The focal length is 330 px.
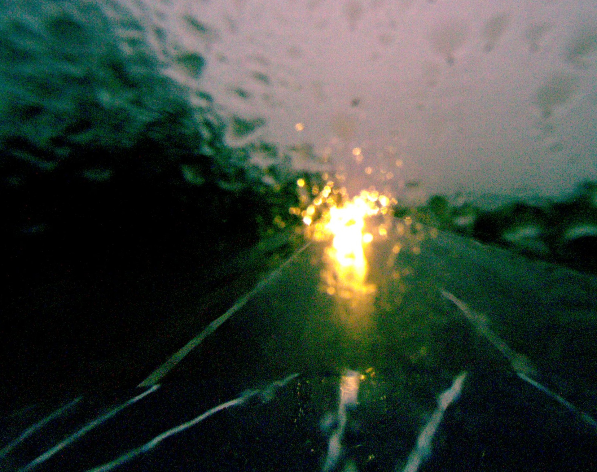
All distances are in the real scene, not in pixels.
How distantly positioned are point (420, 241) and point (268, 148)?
78.5 ft

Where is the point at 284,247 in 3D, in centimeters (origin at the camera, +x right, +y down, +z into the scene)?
(-59, 48, 1454)

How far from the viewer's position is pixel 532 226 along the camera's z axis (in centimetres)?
2461

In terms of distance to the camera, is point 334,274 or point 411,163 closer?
point 411,163

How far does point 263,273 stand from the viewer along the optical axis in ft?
30.5

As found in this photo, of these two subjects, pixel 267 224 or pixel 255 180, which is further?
pixel 255 180

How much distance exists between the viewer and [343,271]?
26.8 ft

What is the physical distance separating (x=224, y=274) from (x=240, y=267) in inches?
35.4

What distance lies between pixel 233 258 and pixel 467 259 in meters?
8.30

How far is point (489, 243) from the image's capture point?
1323cm

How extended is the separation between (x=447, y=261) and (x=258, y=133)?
28.0 m

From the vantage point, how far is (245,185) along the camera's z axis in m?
29.6

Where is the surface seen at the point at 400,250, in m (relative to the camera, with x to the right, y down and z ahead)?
(3.53, 0.54, 11.10)

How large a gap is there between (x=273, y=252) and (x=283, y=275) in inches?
188

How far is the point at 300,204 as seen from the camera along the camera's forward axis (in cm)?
4396

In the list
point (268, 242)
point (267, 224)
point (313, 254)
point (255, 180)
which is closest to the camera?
point (313, 254)

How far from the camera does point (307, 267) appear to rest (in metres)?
9.00

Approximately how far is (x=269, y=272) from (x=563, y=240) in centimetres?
1711

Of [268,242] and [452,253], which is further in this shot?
[268,242]

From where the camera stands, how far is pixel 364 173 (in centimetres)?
271

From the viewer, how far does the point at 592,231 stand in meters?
19.6

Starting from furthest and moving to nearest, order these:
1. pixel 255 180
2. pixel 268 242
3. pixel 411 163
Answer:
pixel 255 180 → pixel 268 242 → pixel 411 163

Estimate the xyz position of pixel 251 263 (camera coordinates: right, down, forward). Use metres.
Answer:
(-1.54, 0.89, 11.60)
